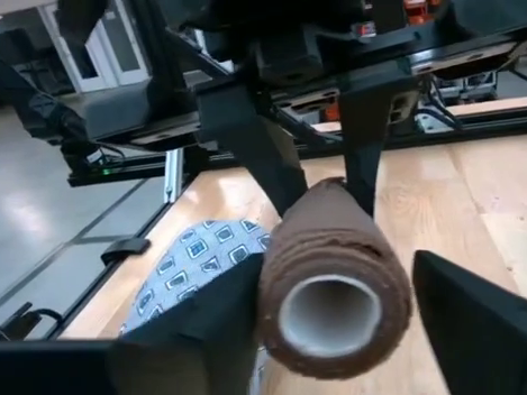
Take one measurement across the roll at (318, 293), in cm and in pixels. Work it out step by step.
Actual span ≈ 3.5 cm
Opposite edges: (260, 335), (389, 244)
Span in pixels = √((389 - 260)² + (335 - 244)²) = 158 px
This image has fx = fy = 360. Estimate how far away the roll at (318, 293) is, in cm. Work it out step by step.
Distance from the camera = focal length · actual span / span in pixels = 360 · 3.5 / 158 = 8.0 cm
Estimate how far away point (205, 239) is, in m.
0.337
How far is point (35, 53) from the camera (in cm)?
436.6
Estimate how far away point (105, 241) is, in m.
2.111
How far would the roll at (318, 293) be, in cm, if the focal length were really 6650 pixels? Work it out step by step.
Distance from the camera = focal length · actual span / span in pixels = 6650 · 3.5 / 158 = 147.3 cm
